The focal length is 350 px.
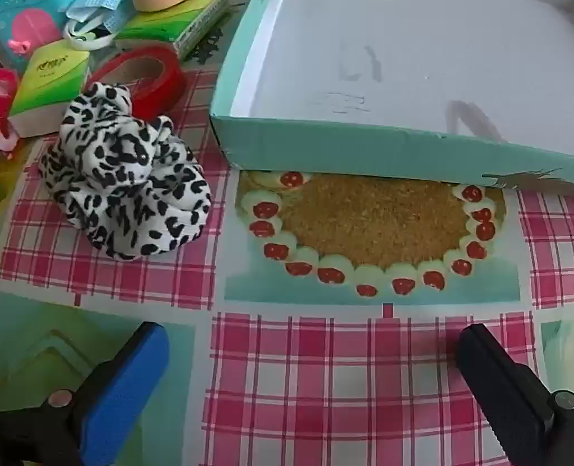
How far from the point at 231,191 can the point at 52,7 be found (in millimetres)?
186

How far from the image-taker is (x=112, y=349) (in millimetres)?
114

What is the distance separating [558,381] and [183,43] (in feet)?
0.793

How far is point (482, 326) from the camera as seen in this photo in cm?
9.3

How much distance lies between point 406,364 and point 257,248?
67 millimetres

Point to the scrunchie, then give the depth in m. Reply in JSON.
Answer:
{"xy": [130, 178], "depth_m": 0.104}

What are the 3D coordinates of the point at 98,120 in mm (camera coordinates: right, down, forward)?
(-69, -40, 107)

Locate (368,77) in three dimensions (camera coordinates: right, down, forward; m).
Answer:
(0.040, -0.078, 0.156)

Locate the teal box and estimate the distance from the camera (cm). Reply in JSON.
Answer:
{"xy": [359, 149], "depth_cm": 11.5}

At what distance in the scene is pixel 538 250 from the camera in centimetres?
11.4

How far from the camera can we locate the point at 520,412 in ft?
0.193

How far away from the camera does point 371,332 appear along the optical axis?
0.111 metres

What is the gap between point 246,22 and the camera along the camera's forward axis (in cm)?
14.0

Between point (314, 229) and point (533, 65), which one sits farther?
point (533, 65)

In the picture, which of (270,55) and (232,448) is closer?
(232,448)

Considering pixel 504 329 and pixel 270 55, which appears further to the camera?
pixel 270 55

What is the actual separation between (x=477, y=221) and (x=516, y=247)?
20 mm

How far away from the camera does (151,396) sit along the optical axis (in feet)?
0.347

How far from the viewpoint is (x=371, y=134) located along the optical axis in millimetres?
107
